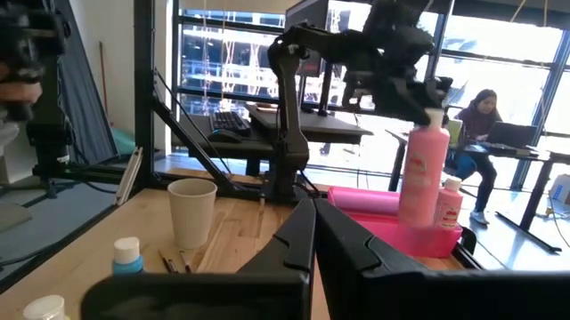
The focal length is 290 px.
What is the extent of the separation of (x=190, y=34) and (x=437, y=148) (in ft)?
11.783

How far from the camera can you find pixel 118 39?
122.05 inches

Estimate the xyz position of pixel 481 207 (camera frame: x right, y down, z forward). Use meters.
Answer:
(1.934, 0.481, 2.923)

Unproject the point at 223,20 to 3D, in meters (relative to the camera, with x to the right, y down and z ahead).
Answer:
(-0.755, -1.591, 3.270)

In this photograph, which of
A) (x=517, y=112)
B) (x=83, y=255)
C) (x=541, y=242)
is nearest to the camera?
(x=83, y=255)

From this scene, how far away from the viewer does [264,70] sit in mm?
3427

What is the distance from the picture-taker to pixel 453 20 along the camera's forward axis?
130.21 inches

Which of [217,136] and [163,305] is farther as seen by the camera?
[217,136]

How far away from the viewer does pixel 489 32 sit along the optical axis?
10.889 feet

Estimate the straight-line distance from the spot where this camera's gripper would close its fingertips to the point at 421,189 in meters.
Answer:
0.348

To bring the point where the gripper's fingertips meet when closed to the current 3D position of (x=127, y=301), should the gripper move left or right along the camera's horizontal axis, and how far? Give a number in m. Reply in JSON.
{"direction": "left", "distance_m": 0.031}

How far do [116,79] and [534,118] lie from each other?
4.948 m

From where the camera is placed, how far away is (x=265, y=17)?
3.297 meters

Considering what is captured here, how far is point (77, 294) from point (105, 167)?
18.61 inches

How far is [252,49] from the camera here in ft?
11.089

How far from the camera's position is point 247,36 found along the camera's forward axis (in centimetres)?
334.9

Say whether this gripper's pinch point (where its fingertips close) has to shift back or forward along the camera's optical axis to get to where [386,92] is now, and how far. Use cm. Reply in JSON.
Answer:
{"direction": "forward", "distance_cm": 28.0}

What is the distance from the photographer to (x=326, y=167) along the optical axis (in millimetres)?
3525

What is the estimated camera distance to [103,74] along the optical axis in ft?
10.490

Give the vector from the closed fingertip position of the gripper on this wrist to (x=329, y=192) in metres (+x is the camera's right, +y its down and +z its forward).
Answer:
(0.087, 0.061, 0.611)

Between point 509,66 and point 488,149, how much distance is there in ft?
6.233

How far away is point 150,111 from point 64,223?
1824 millimetres

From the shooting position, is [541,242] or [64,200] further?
[541,242]

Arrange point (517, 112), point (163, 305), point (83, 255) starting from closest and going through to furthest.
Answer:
point (163, 305) < point (83, 255) < point (517, 112)

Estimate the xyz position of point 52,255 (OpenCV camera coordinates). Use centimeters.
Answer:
(-37.3, 15.0, 45.1)

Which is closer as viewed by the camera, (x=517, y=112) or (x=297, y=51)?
(x=297, y=51)

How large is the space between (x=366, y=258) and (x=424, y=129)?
373 mm
